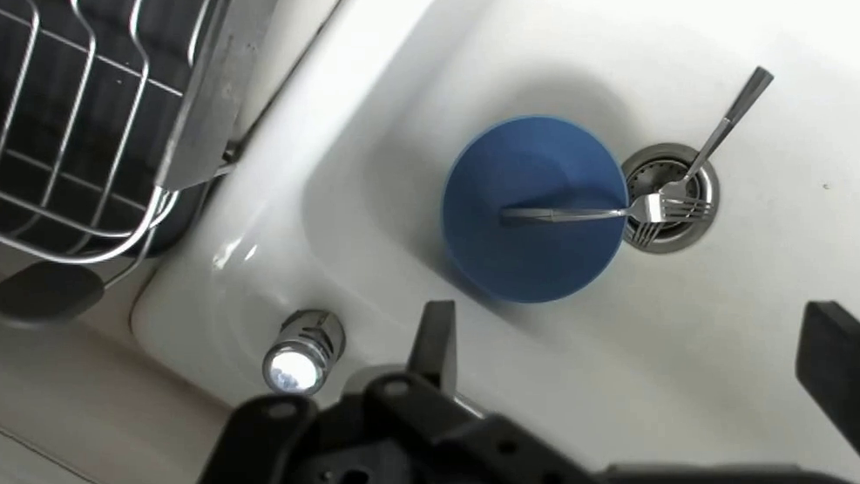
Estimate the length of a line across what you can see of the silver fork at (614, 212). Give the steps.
Physical span ≈ 20.2 cm
Opposite edges: (512, 222), (709, 203)
Apparent span = √((709 - 512)² + (222 - 203)²) = 198 px
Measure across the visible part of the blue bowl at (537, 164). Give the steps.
Physical span ≈ 17.5 cm
Opposite edges: (534, 116), (534, 302)
Apparent span = 302 - 116 = 186 px
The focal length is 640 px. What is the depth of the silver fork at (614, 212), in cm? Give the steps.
Depth = focal length · physical span / apparent span = 640 · 20.2 / 198 = 65.3 cm
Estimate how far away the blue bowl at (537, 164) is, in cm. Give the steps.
Depth = focal length · physical span / apparent span = 640 · 17.5 / 186 = 60.2 cm
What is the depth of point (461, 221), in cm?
59.6
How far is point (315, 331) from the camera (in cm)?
42.3
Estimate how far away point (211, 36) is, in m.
0.30
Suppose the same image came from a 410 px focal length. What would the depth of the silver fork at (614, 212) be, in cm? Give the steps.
Depth = focal length · physical span / apparent span = 410 · 20.2 / 198 = 41.8 cm
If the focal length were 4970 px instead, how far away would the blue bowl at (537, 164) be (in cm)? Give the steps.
Depth = focal length · physical span / apparent span = 4970 · 17.5 / 186 = 467.6 cm
